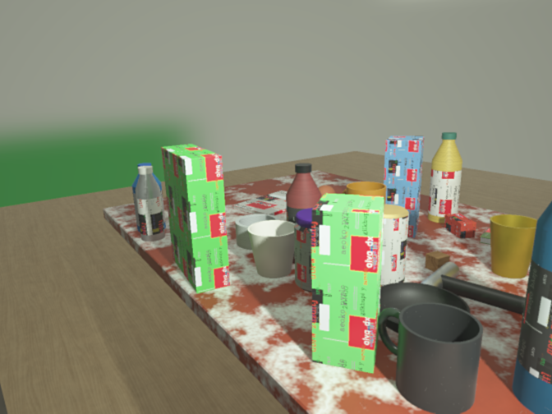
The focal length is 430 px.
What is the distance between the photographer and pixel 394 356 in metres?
0.524

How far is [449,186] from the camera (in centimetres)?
96.3

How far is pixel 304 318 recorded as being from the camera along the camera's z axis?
61.0 centimetres

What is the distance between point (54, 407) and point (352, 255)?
1.582m

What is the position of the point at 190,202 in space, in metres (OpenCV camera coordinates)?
(-0.130, -0.007, 0.645)

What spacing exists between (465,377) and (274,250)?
35.4 centimetres

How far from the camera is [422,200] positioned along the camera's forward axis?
3.831ft

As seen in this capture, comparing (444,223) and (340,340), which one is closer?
(340,340)

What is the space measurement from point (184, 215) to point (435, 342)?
16.40 inches

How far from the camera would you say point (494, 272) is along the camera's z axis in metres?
0.736

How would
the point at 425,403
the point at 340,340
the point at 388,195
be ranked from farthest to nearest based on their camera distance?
the point at 388,195 > the point at 340,340 > the point at 425,403

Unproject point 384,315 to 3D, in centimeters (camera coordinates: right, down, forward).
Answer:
(12.4, 12.5, 50.0)

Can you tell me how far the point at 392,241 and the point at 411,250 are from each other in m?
0.194

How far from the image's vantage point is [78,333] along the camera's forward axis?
2.029m

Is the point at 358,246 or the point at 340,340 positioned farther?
the point at 340,340

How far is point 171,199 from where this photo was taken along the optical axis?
753 mm

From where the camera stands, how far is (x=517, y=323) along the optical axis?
0.591m
